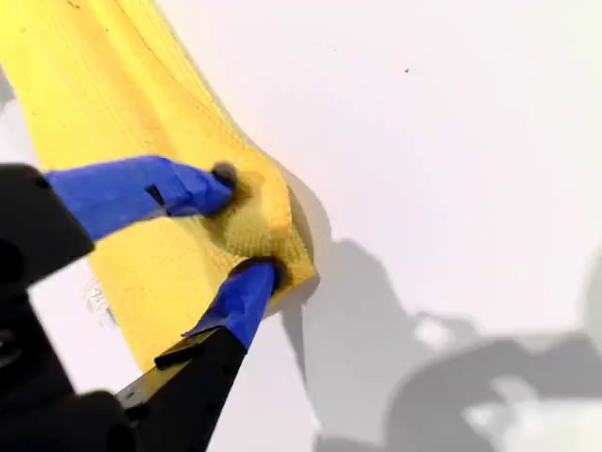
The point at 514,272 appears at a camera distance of 5 inches.
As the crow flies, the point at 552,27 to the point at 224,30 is 4 inches.
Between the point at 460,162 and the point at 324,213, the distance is 2 inches.
